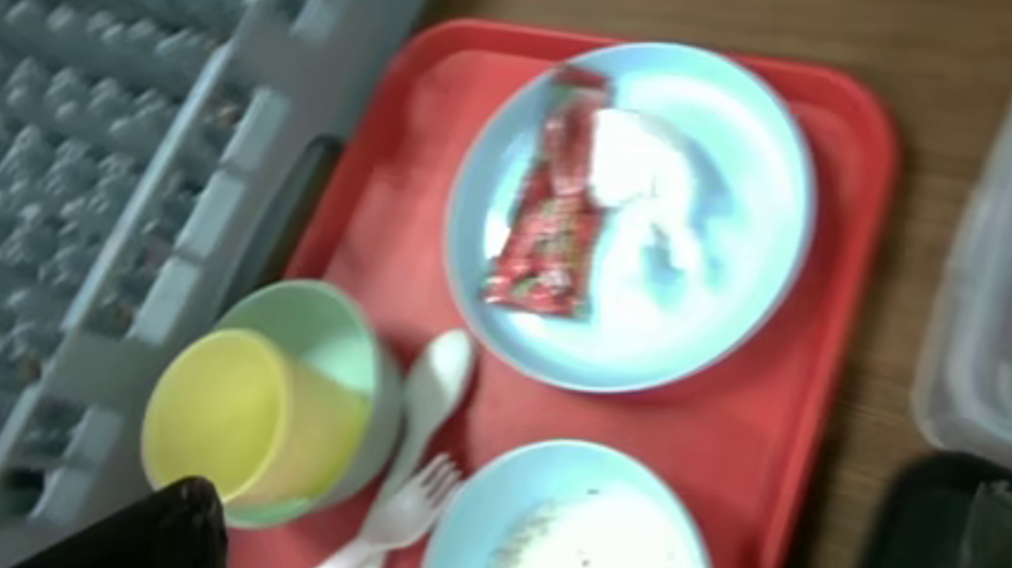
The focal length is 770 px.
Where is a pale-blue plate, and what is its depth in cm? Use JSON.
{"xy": [666, 322], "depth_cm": 36.6}
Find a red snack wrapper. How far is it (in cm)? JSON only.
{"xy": [540, 269], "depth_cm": 39.0}
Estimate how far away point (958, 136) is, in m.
0.36
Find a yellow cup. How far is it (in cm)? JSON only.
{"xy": [255, 424], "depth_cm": 36.5}
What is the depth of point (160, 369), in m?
0.40
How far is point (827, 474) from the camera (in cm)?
32.4
